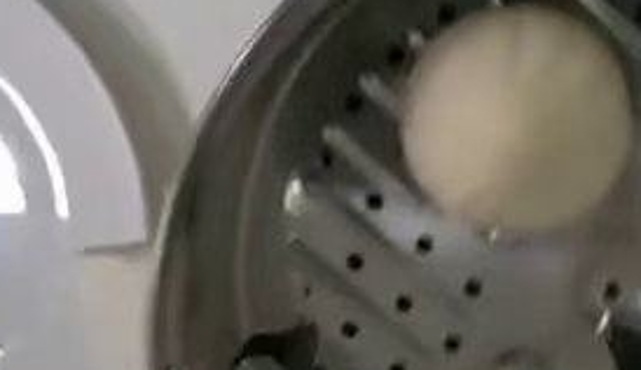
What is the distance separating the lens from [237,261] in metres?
0.29

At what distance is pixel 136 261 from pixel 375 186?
0.09m

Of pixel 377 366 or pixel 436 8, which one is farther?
pixel 377 366

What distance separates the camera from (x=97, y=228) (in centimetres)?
45.9

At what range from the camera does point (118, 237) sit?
45.3 centimetres

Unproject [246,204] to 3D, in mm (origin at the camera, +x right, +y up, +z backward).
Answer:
(-26, -7, -289)

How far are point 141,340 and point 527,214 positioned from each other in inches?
5.06

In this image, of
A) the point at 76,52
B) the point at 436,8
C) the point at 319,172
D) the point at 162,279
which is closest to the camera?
the point at 162,279

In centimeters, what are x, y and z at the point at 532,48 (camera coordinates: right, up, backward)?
(6.5, 4.2, -22.7)

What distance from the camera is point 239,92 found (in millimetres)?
211

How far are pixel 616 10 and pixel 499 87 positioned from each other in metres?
0.07

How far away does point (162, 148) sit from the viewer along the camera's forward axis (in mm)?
456

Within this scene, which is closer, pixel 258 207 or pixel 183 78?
pixel 258 207

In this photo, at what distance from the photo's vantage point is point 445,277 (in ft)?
0.95

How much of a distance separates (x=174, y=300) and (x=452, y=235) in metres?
0.10

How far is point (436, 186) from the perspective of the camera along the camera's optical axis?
24.3cm

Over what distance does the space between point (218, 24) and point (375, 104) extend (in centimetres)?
18.2

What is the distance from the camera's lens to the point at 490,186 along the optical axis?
0.23 metres

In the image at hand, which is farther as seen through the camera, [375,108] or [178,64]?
[178,64]

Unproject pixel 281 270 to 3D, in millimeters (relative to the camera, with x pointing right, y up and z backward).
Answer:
(-14, -33, -301)

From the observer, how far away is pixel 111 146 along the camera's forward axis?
0.44 m

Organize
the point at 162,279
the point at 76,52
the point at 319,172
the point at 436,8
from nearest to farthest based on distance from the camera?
the point at 162,279 < the point at 436,8 < the point at 319,172 < the point at 76,52

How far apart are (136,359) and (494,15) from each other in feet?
0.52
